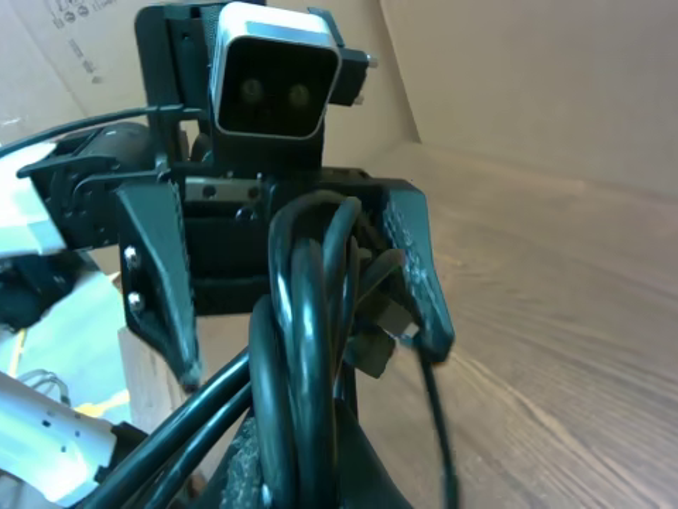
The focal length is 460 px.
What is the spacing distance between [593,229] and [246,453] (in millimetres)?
707

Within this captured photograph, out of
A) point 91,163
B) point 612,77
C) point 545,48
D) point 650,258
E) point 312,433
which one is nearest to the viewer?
point 312,433

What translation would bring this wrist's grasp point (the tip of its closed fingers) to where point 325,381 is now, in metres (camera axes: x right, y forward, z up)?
(0.003, -0.025, 0.015)

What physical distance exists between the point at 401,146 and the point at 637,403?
2.667ft

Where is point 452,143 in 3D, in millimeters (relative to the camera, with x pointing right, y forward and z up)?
(248, 1015, 243)

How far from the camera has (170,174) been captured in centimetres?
18.9

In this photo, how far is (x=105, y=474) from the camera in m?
0.400

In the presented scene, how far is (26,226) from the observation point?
0.850ft

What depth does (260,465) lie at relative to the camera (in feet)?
0.207

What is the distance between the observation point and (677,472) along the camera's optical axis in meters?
0.400

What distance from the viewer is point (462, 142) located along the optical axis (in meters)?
0.983

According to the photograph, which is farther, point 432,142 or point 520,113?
point 432,142

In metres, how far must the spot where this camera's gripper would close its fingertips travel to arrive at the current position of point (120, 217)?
0.113

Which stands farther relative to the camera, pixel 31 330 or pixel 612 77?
pixel 31 330

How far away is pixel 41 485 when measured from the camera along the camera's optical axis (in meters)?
0.389

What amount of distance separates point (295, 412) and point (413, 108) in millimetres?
1088

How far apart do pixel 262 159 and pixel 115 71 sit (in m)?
0.773

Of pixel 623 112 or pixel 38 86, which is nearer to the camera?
pixel 623 112

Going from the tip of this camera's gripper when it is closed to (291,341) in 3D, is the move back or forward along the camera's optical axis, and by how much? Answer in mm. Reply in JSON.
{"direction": "back", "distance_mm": 21}

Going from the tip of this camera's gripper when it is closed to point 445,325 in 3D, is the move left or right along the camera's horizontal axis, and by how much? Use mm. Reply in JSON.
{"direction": "right", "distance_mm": 43}

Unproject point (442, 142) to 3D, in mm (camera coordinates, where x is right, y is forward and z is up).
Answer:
(232, 1042, 253)

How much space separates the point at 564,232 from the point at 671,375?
0.863ft

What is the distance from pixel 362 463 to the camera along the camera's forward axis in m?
0.066

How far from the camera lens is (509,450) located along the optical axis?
46.5cm

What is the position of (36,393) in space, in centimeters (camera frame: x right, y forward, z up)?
(-27.3, 39.7, -12.6)

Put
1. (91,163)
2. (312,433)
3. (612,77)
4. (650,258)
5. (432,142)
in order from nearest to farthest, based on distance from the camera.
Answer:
(312,433) < (91,163) < (650,258) < (612,77) < (432,142)

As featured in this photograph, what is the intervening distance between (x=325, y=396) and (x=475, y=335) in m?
0.559
